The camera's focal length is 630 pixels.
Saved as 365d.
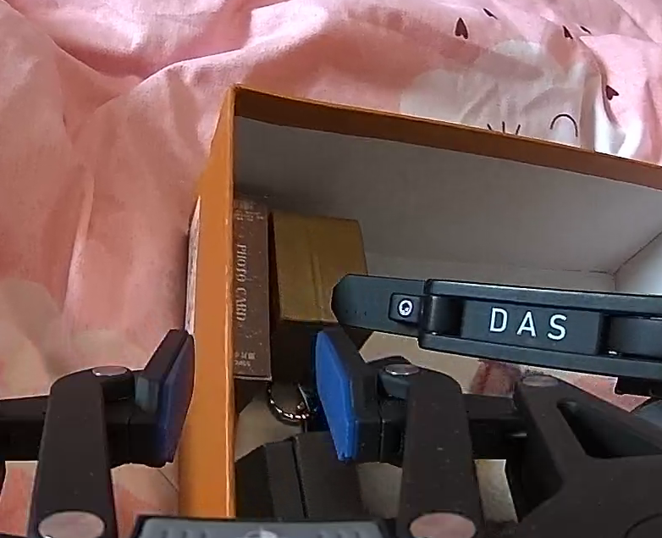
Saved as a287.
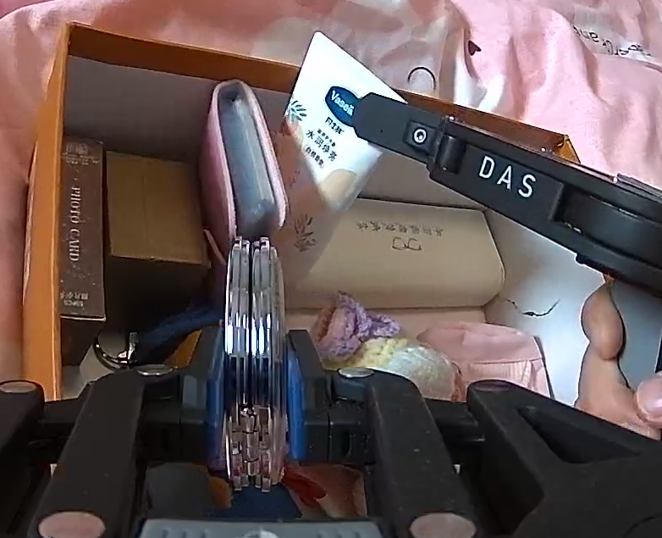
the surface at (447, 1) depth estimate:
465mm
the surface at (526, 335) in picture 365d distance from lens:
151mm
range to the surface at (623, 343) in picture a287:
182mm
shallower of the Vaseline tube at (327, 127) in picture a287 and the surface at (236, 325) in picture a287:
The surface at (236, 325) in picture a287
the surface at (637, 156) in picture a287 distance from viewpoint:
419mm
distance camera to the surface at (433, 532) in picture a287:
63mm
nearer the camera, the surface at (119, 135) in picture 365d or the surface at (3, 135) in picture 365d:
The surface at (3, 135) in picture 365d
